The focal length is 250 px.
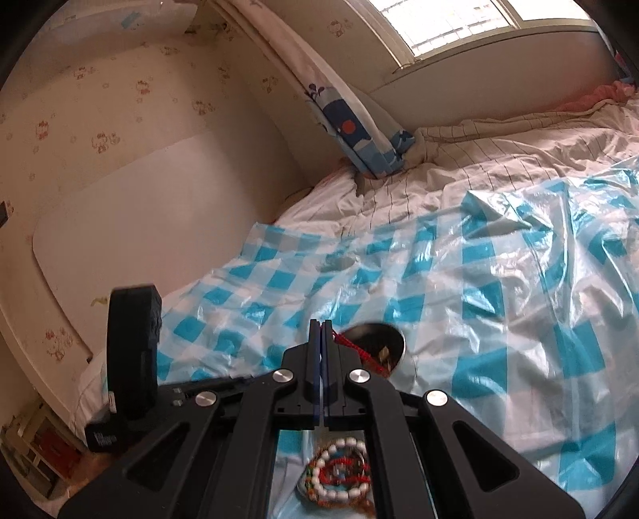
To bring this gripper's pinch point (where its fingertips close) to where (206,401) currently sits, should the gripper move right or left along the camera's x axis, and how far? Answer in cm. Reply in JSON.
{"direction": "left", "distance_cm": 3.7}

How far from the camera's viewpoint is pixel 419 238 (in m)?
0.484

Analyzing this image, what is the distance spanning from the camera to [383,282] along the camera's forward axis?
414mm

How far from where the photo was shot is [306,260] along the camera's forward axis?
627mm

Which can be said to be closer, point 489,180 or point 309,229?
point 489,180

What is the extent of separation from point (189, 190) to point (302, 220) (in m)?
0.496

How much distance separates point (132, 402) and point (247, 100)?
1478 millimetres

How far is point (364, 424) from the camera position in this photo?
0.217 ft

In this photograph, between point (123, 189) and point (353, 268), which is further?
point (123, 189)

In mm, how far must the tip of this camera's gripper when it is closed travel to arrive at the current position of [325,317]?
267

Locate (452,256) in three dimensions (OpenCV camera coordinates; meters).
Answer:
(0.221, -0.021, 0.370)

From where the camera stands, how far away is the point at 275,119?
1196 mm

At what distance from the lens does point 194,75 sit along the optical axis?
2.844 ft

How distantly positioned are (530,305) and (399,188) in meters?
0.653

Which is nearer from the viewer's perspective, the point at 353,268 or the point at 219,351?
the point at 219,351

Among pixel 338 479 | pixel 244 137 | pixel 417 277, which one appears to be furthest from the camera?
pixel 244 137

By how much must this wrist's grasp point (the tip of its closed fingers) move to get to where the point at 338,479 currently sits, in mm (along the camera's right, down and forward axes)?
(14, 151, 28)

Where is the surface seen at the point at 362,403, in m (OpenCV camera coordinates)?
(0.013, 0.044, 0.071)

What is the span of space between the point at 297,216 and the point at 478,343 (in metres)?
0.662

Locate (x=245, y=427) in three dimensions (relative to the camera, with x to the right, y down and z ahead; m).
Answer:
(-0.021, 0.043, 0.054)

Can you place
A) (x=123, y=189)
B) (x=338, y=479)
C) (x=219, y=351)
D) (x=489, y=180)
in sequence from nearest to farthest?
(x=338, y=479) → (x=219, y=351) → (x=489, y=180) → (x=123, y=189)

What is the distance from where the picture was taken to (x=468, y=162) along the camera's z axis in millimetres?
650

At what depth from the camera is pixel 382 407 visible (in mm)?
63

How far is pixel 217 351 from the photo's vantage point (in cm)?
40.8

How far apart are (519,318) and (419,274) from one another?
193mm

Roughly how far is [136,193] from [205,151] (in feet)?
1.209

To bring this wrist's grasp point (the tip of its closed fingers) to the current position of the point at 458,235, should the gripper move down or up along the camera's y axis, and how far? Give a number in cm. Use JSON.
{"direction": "up", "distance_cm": 9.8}
